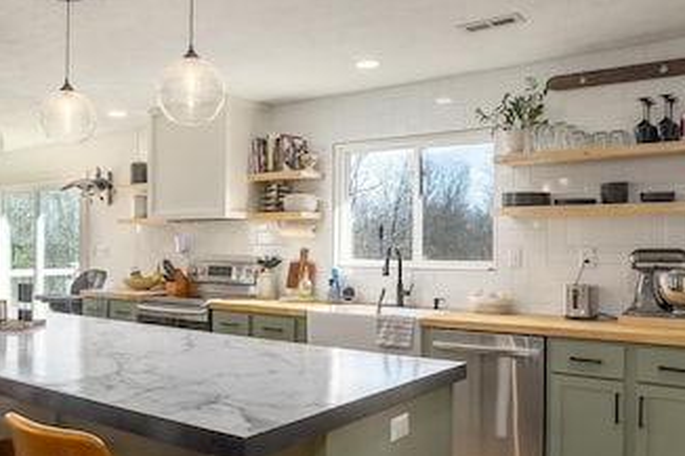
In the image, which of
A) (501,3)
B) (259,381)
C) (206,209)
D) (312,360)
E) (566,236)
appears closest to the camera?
(259,381)

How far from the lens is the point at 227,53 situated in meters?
4.09

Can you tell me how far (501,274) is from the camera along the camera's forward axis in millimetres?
4511

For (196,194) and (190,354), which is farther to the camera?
(196,194)

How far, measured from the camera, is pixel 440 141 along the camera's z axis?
483cm

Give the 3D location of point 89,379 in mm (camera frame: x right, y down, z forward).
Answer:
(-744, 443, 2004)

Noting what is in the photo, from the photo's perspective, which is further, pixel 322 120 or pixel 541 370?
pixel 322 120

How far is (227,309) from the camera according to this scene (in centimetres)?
483

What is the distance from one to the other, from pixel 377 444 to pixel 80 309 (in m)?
4.47

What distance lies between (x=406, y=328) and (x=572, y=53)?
1.78m

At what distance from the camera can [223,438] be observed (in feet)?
4.73

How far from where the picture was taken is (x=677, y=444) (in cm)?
329

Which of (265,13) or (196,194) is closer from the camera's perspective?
(265,13)

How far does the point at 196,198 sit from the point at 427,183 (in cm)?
169

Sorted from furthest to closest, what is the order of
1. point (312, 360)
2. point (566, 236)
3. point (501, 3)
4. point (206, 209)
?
1. point (206, 209)
2. point (566, 236)
3. point (501, 3)
4. point (312, 360)

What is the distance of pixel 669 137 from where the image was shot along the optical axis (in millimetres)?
3877

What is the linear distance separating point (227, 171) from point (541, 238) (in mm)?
2171

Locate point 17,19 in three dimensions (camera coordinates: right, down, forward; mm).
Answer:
(-1578, -1003, 3460)

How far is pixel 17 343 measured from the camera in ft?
9.01

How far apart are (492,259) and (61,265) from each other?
479 cm

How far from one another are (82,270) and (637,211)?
506cm

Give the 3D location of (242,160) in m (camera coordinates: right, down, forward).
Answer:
(-0.74, -0.48, 5.27)

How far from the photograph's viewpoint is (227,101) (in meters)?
5.16
